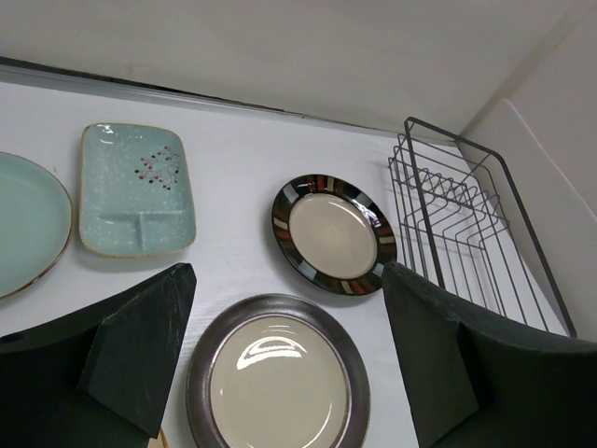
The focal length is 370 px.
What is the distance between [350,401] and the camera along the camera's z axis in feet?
1.468

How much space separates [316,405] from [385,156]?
1.737 feet

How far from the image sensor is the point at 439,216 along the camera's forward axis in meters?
0.754

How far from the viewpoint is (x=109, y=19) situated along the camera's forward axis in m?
0.512

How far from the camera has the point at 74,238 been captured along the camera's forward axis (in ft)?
1.406

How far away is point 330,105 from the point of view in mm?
764

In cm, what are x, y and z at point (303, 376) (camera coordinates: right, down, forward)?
(0.3, 18.3, 45.2)

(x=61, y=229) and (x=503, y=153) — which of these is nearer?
(x=61, y=229)

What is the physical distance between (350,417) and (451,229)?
1.506 ft

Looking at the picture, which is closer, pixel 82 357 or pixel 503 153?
pixel 82 357

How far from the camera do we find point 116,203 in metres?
0.470

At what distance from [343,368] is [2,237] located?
422 millimetres

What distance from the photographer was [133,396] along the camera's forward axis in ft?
0.317

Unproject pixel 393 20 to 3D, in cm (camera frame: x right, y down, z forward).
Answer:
(16.1, -36.5, 63.2)

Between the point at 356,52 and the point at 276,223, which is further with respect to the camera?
the point at 356,52

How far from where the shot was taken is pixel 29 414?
6.3cm

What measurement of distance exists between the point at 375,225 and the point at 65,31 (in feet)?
1.795

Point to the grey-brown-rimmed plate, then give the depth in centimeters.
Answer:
(278, 379), 43.7 centimeters
